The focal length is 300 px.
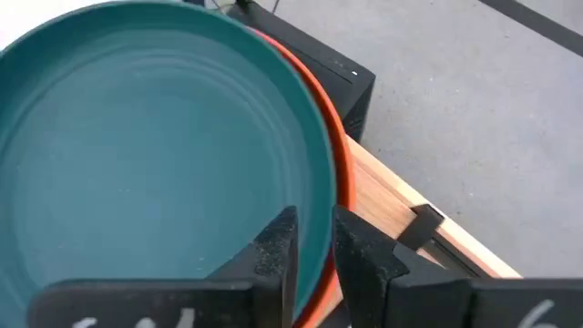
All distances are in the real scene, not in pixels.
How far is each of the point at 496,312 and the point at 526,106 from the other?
46.59 inches

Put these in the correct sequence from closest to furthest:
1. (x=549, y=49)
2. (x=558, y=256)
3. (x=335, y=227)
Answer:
(x=335, y=227) < (x=558, y=256) < (x=549, y=49)

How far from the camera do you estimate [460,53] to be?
1.019m

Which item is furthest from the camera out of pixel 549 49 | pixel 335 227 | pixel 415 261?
pixel 549 49

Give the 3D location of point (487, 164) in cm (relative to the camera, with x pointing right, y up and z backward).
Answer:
(61.4, 0.4, -91.5)

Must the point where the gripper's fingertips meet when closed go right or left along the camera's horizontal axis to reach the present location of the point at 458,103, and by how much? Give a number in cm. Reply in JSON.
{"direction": "right", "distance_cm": 54.6}

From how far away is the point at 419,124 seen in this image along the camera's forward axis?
0.978 metres

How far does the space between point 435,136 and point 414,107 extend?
0.396 feet

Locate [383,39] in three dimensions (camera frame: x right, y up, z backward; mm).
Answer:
(339, 462, -1076)

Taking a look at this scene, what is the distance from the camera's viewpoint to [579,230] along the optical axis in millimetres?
841

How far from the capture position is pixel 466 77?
3.262 feet

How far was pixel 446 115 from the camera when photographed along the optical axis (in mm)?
972

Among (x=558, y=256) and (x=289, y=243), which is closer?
(x=289, y=243)

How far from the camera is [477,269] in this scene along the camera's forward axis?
28.5 centimetres

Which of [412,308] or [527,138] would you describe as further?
[527,138]

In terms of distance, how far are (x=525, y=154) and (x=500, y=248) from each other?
12.02 inches

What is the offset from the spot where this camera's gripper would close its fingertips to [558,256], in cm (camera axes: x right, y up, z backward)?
(74.8, -23.9, -71.9)

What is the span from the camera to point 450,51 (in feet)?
3.366

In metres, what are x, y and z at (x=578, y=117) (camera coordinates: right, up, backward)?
(0.893, 0.148, -0.907)

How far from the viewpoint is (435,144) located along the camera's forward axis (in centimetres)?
95.3

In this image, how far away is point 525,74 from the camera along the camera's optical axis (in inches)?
38.17

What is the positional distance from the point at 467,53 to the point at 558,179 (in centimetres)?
49.3

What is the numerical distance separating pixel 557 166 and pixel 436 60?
1.628 ft

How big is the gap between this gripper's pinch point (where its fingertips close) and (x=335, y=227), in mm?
12

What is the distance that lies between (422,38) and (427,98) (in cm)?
23.7

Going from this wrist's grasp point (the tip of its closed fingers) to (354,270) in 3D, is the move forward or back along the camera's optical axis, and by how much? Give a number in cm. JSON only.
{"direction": "back", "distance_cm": 2.5}
